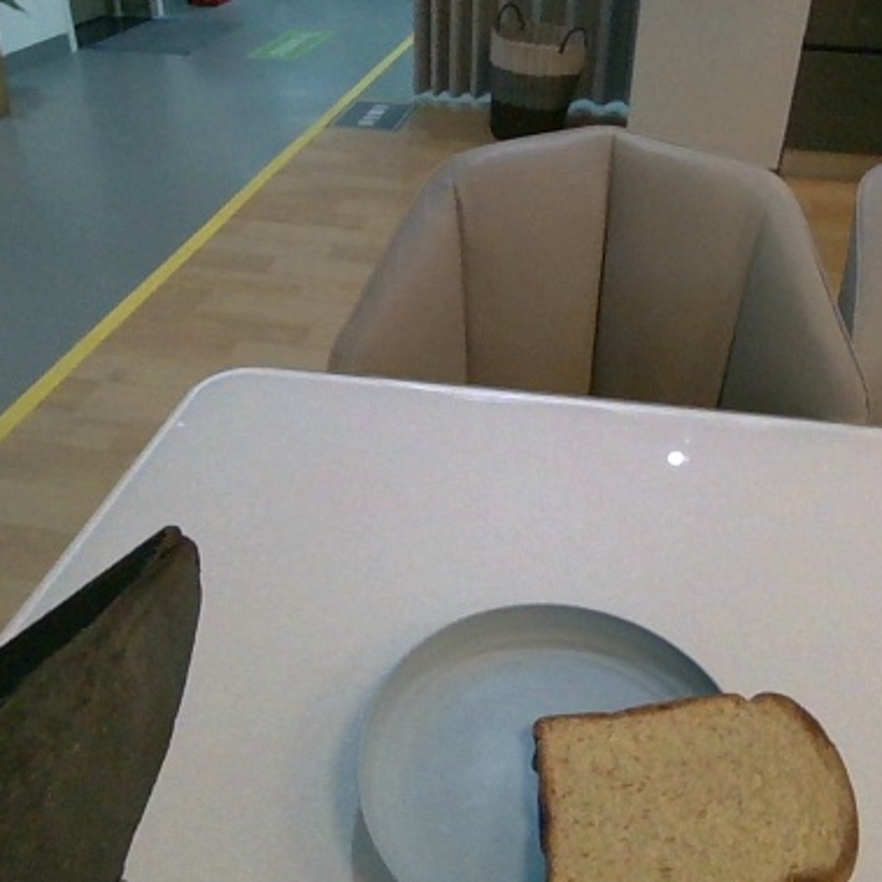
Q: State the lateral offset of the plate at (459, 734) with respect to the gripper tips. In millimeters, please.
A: About 26 millimeters to the left, I think.
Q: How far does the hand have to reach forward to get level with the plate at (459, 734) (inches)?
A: That'd be 9.8 inches.
